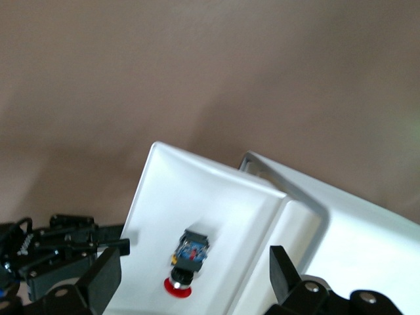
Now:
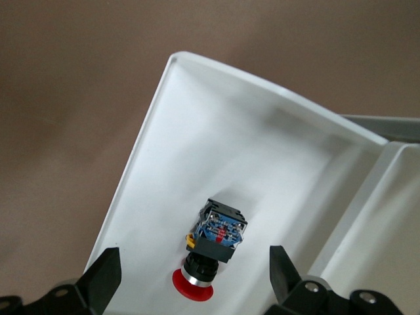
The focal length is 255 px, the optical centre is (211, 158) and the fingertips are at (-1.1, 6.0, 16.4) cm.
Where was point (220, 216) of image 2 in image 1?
[191, 242]
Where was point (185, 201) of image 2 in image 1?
[170, 231]
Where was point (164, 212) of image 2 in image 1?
[156, 240]
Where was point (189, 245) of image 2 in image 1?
[173, 261]
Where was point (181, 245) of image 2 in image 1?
[168, 262]
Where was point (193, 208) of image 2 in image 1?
[176, 236]
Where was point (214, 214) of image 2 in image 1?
[187, 241]
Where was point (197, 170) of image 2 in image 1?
[177, 211]
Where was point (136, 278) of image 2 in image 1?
[139, 285]
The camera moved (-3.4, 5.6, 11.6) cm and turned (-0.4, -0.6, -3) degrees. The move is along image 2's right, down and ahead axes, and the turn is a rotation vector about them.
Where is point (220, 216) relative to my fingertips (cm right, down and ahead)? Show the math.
In image 1: (191, 242)
Lens distortion: small
Corrected for the turn = (191, 242) rotated by (0.4, 0.6, 3) degrees = (189, 239)
Parallax in x = 189 − 220 = -31 px
Pixels from centre = 189 − 211 = -22 px
Depth = (focal length × move right − pixels from centre × move ahead) / parallax = (255 × (-3.4) − (-22) × 11.6) / (-31) = (-867 − (-255.2)) / (-31) = -611.8 / (-31) = 19.7 cm
Right of the camera = (x − centre x) × depth / focal length = (220 − 211) × 19.7 / 255 = 0.7 cm
Down from the camera = (y − centre y) × depth / focal length = (216 − 158) × 19.7 / 255 = 4.5 cm
From the fingertips = (right, down, depth) − fingertips = (0.7, 4.5, 19.7) − (-1.1, 6.0, 16.4) = (1.8, -1.5, 3.3) cm
Between the fingers? no
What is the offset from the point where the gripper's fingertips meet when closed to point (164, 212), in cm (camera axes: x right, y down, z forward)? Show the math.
In image 1: (156, 240)
Lens distortion: small
Corrected for the turn = (156, 240) rotated by (0.4, 0.6, 3) degrees = (155, 235)
Parallax in y = 235 − 212 = 23 px
Pixels from centre = 235 − 158 = 77 px
Depth = (focal length × move down − pixels from centre × move ahead) / parallax = (255 × 5.6 − 77 × 11.6) / 23 = (1428 − 893.2) / 23 = 534.8 / 23 = 23.3 cm
Right of the camera = (x − centre x) × depth / focal length = (164 − 211) × 23.3 / 255 = -4.3 cm
Down from the camera = (y − centre y) × depth / focal length = (212 − 158) × 23.3 / 255 = 4.9 cm
From the fingertips = (right, down, depth) − fingertips = (-4.3, 4.9, 23.3) − (-1.1, 6.0, 16.4) = (-3.2, -1.1, 6.9) cm
Between the fingers? no
